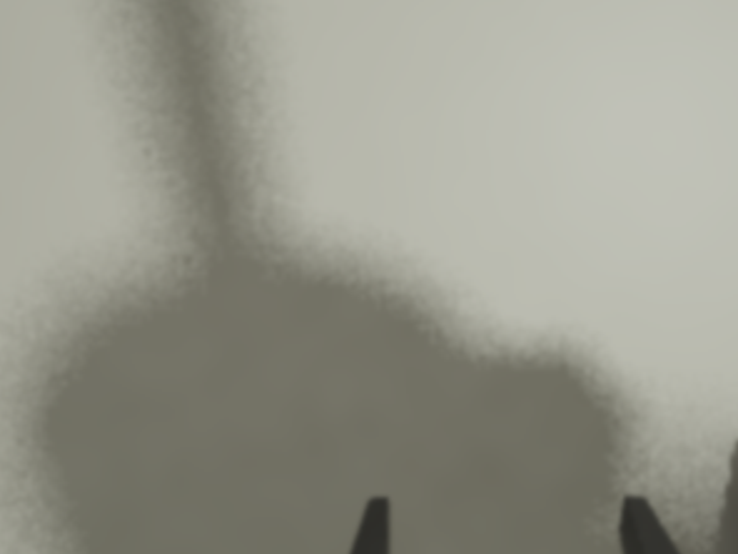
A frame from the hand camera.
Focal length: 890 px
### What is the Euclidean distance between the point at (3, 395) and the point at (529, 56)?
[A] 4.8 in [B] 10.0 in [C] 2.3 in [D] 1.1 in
A

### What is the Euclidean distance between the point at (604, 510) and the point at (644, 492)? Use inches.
0.3 in

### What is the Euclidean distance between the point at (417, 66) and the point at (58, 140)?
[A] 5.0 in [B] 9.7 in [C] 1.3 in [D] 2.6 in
D

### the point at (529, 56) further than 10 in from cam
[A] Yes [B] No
B

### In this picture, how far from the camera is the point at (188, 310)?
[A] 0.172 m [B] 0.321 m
A

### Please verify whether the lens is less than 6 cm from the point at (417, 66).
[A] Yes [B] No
B

